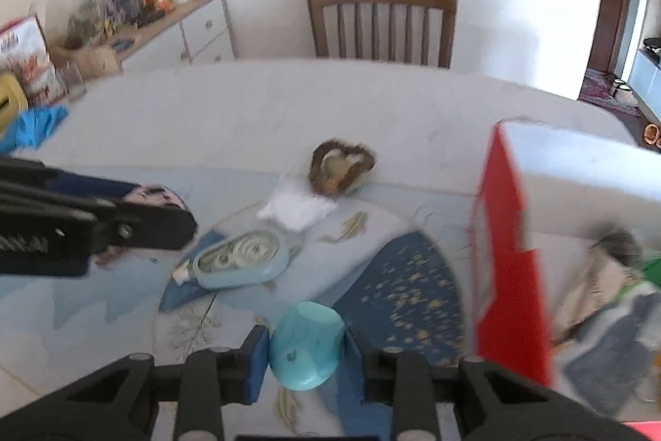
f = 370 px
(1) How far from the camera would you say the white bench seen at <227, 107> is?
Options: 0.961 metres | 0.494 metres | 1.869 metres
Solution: 0.494 metres
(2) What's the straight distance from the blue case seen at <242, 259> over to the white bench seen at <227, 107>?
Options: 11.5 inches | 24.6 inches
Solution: 11.5 inches
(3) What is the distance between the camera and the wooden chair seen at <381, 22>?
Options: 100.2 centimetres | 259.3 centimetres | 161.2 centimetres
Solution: 100.2 centimetres
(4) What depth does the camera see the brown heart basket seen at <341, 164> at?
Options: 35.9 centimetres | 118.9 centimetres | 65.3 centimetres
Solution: 35.9 centimetres
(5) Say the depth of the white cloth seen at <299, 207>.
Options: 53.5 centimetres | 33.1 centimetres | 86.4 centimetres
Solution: 33.1 centimetres
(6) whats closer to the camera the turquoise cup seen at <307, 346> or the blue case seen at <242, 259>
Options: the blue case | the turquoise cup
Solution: the turquoise cup
